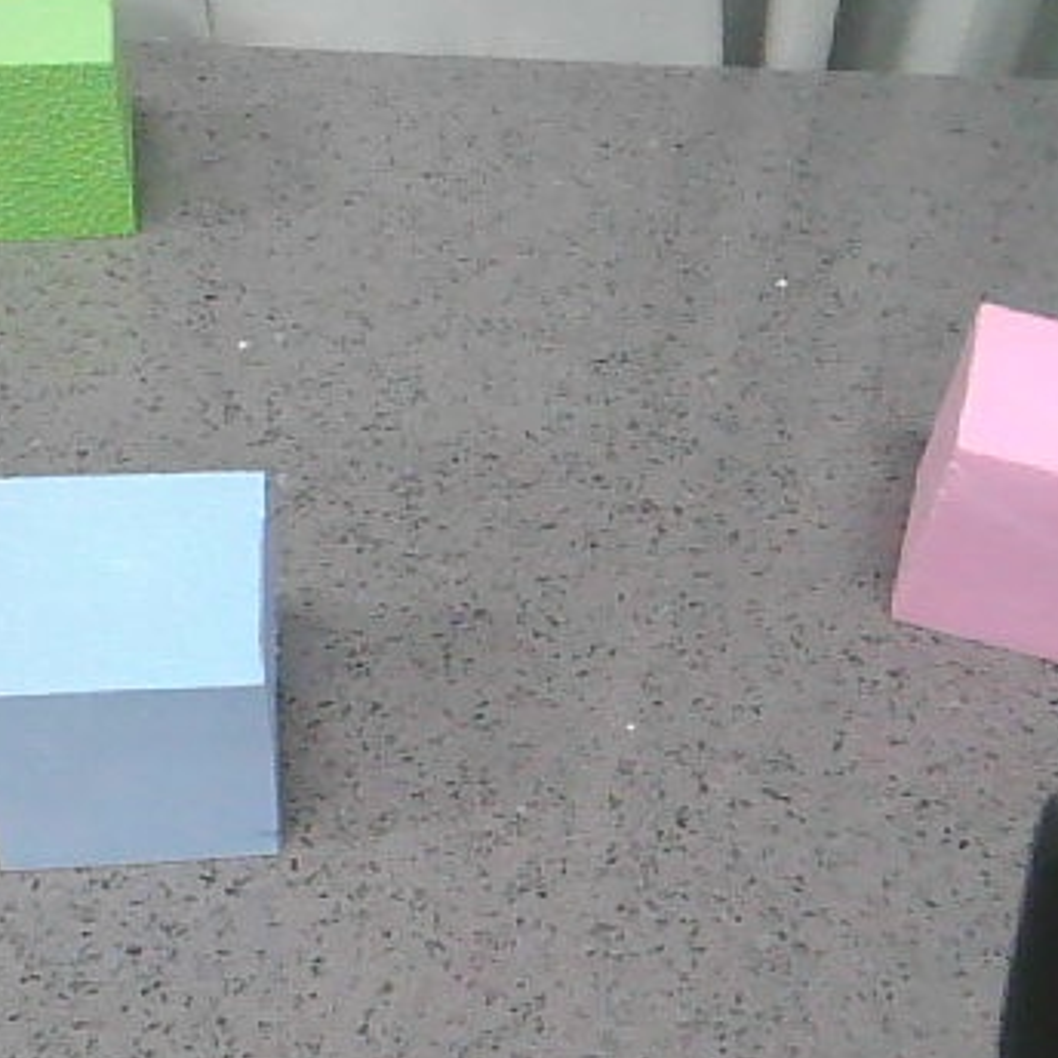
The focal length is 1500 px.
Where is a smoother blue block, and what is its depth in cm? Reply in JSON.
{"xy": [115, 650], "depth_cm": 29.3}
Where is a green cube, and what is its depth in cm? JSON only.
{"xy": [13, 69], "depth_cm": 44.6}
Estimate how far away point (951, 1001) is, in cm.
31.7
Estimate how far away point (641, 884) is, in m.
0.33
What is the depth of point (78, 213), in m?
0.48
